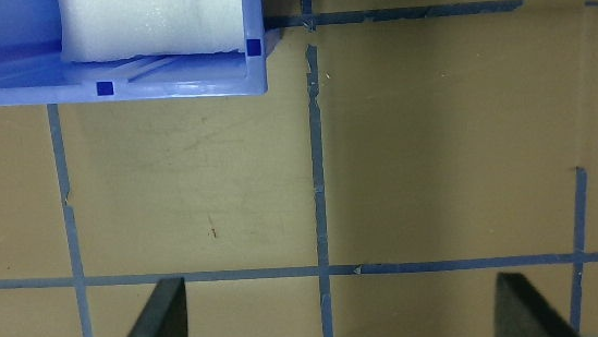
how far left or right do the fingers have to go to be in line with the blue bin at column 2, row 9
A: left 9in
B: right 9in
A: left 9in
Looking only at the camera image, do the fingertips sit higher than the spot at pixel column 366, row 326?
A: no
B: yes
B: yes
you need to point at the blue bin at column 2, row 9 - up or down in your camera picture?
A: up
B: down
A: up
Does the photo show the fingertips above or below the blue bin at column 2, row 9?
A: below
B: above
A: below
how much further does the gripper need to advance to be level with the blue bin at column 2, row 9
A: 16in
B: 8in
B: 8in
